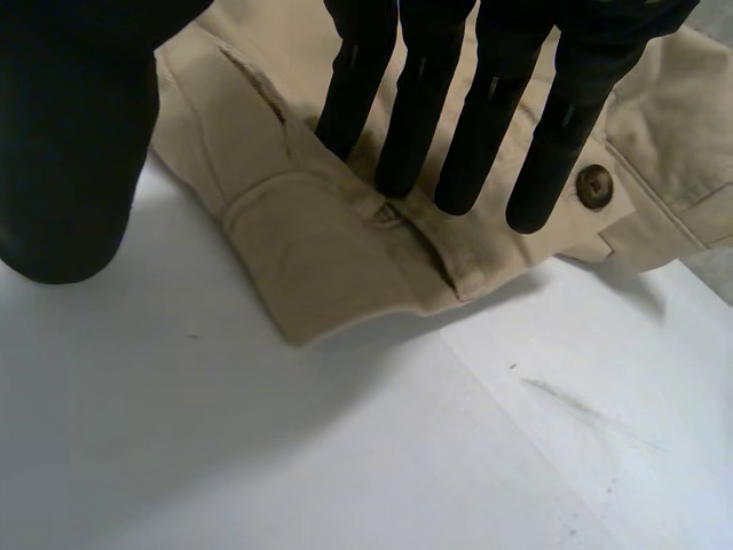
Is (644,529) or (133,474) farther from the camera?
(644,529)

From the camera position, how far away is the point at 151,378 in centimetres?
9.9

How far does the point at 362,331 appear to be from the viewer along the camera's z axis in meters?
0.13

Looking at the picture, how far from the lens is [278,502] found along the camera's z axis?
0.10 metres

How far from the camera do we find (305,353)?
121 millimetres

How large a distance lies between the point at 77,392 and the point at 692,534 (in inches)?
7.74

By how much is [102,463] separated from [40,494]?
0.01 m

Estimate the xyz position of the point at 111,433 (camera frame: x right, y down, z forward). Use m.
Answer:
(-0.050, 0.033, 0.090)

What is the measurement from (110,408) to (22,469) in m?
0.02

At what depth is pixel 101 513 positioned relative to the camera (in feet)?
0.27

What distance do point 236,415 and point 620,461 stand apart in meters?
0.14

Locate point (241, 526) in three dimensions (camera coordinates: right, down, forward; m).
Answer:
(-0.025, 0.052, 0.092)

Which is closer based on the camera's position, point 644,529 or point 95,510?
point 95,510

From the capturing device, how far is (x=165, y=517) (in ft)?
0.28

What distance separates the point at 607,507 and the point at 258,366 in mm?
120

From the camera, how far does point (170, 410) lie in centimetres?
9.7

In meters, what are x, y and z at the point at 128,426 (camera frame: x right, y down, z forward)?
(-0.048, 0.032, 0.092)

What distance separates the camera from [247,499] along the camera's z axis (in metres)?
0.10

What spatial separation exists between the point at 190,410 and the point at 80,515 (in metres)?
0.03

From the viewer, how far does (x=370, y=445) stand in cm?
11.5
